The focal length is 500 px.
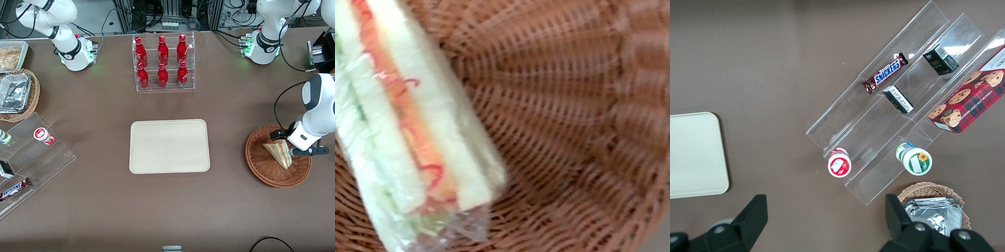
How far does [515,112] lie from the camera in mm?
297

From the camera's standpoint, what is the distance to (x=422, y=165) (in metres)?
0.197

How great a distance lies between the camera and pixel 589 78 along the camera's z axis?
292 millimetres

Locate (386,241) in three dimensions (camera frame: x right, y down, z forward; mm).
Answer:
(-45, 44, 191)

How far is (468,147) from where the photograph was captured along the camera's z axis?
200 millimetres

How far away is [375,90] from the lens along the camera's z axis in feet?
0.709

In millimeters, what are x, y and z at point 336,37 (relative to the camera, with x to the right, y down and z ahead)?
(-80, -43, 235)

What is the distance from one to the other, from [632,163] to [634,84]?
0.145 feet

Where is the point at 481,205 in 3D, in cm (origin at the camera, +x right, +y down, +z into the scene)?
(-0.8, 3.1, 19.5)

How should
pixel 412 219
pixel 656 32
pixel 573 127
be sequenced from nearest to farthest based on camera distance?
pixel 412 219
pixel 656 32
pixel 573 127

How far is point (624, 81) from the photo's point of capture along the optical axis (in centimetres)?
28.9

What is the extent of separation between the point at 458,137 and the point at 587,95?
0.119 m

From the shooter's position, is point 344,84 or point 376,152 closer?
point 376,152

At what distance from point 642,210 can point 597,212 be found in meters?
0.030

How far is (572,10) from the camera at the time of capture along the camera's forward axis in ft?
0.919

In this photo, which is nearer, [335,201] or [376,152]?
[376,152]

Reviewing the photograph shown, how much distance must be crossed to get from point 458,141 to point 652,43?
5.02 inches

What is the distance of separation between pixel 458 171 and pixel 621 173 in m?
0.127

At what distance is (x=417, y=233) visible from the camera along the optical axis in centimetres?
19.1

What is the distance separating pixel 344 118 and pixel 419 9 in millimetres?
89

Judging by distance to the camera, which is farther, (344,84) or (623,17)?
(623,17)

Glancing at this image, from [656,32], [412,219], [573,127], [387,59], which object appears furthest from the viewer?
[573,127]

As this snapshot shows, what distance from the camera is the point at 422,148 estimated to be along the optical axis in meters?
0.199
